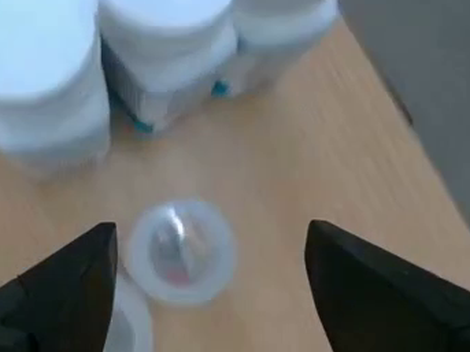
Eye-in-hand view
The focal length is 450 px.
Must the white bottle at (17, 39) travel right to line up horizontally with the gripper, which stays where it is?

Yes.

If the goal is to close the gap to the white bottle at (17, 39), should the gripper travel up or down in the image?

Up.

